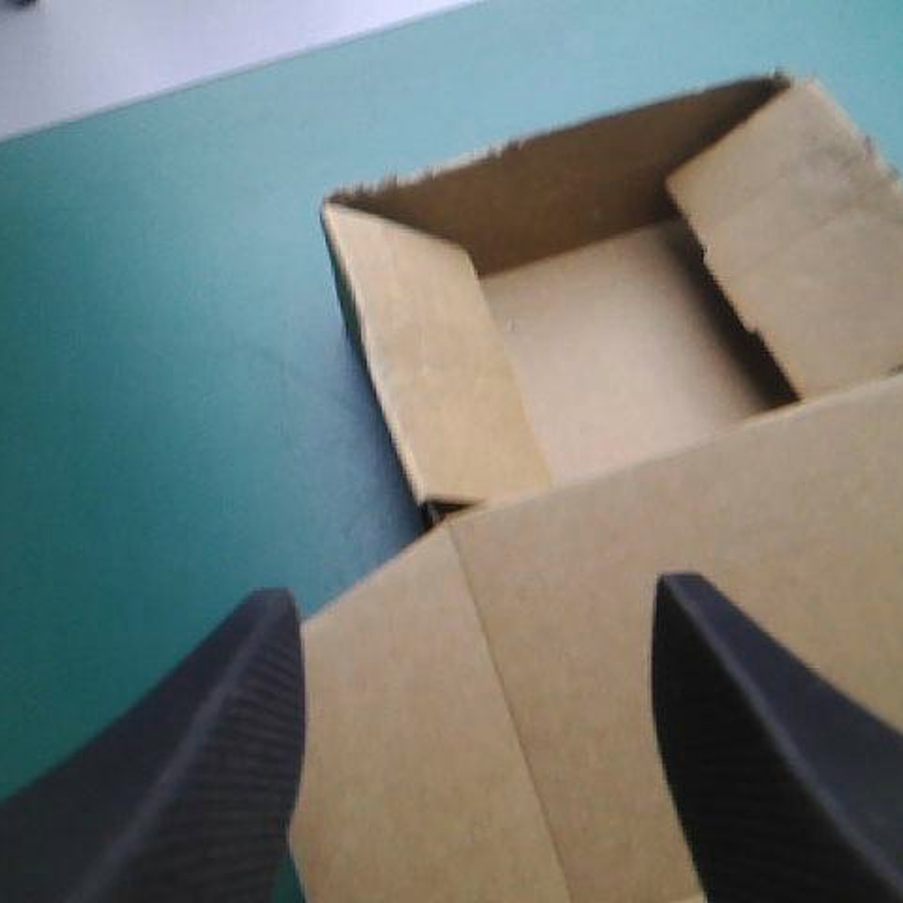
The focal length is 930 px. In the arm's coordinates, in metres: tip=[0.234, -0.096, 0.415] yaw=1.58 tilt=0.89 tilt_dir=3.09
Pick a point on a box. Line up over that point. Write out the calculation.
Box: pixel (661, 356)
Spot straight below the gripper: (418, 868)
Offset right in the picture ≈ 0.139 m
Offset up in the picture ≈ 0.263 m
Picture right, in the arm's axes = (cos(yaw), sin(yaw)) = (cos(1.58), sin(1.58)) = (-0.009, 1.000)
Picture up, in the arm's axes = (-sin(yaw), cos(yaw)) = (-1.000, -0.009)
Move = offset right × picture right + offset up × picture up = 0.139 × (-0.009, 1.000) + 0.263 × (-1.000, -0.009) = (-0.264, 0.137) m
New position = tip + move = (0.234, -0.096) + (-0.264, 0.137) = (-0.030, 0.041) m
Distance to move = √((-0.264)² + 0.137²) = 0.297 m
Lined up to begin with (within 0.02 m)? 0.297 ≥ 0.02, so no
